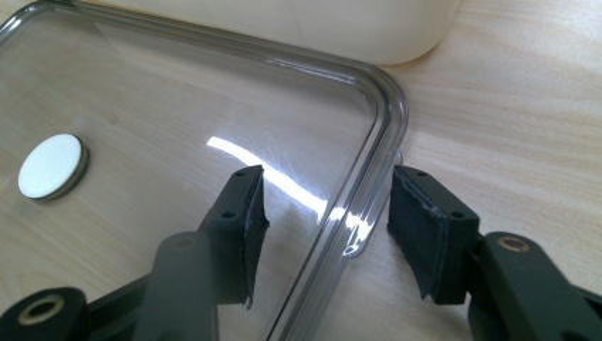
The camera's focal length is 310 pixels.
The straight-line distance between pixel (x=352, y=44) and the knob at (x=50, y=166) is 15.7 cm.
Pixel (x=413, y=23) is at a depth of 11.4 cm.
Measured from the camera, the knob at (x=50, y=166) is 15.2 cm away.
The camera sees pixel (x=429, y=304) at a depth of 9.8 cm.
The distance from the camera to pixel (x=474, y=16) is 14.1 cm.
